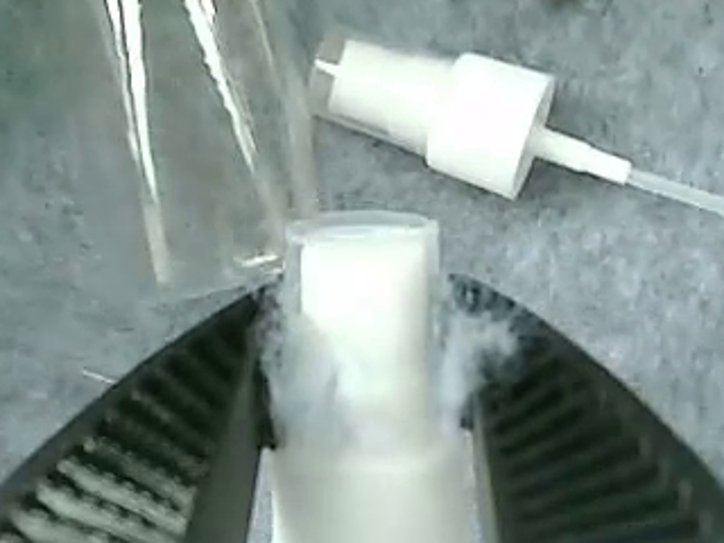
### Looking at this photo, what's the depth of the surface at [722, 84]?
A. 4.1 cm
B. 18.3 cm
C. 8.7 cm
B. 18.3 cm

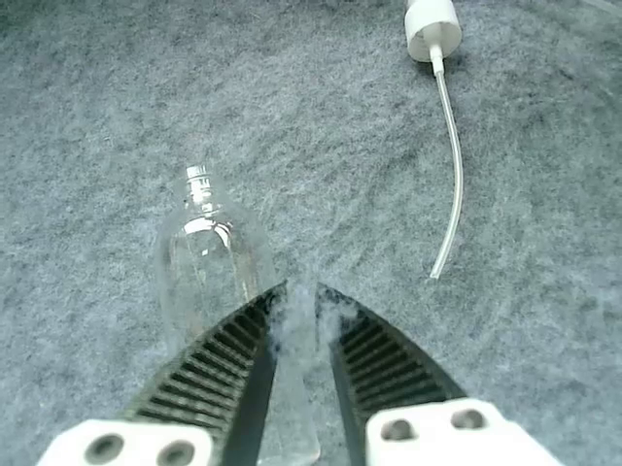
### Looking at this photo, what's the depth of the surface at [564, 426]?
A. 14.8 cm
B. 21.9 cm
A. 14.8 cm

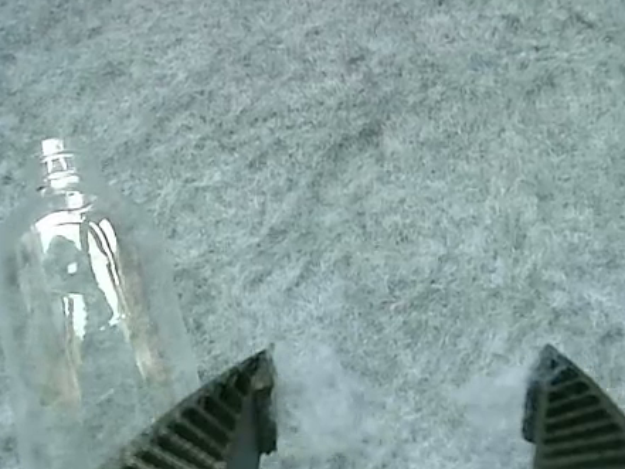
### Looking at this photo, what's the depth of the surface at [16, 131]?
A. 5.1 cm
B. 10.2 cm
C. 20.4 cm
C. 20.4 cm

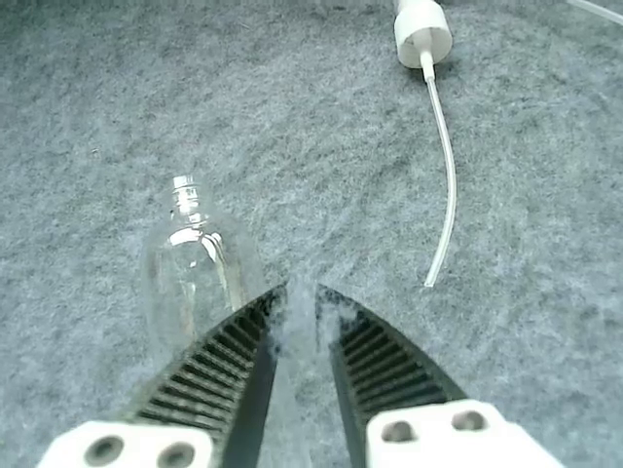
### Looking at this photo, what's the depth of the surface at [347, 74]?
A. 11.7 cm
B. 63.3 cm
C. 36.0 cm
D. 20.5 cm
D. 20.5 cm

